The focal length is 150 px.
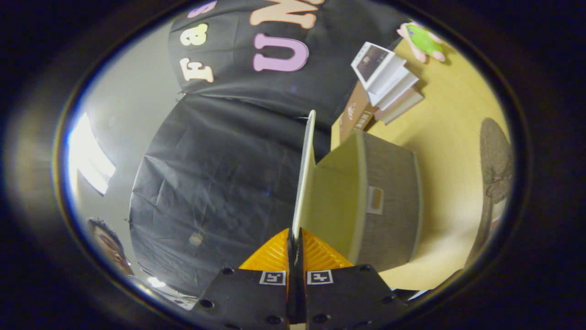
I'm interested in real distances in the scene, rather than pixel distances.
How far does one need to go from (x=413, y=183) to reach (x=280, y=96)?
98.6cm

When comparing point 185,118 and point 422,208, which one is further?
point 185,118

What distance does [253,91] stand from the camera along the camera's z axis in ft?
3.00

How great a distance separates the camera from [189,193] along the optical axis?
72.0 centimetres

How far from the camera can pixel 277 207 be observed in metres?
0.81

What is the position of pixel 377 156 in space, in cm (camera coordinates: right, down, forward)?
(11.9, -2.3, 19.6)

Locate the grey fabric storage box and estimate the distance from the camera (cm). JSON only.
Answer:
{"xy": [389, 201], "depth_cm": 17.5}

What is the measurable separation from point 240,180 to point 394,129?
0.79 metres

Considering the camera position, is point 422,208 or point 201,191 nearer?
point 422,208

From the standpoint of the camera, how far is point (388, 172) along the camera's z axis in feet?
0.63

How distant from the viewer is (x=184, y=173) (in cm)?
75.5

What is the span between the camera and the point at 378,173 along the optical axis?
185 millimetres

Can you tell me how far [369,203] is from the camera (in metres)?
0.16

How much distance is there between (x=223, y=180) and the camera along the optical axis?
31.53 inches

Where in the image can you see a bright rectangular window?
(91, 158)

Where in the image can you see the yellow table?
(453, 133)

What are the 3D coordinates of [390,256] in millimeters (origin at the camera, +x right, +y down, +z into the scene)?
(133, 140, 147)

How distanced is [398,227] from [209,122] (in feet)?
3.95

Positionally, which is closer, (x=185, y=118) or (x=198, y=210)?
(x=198, y=210)

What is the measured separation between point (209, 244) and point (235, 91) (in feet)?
3.95
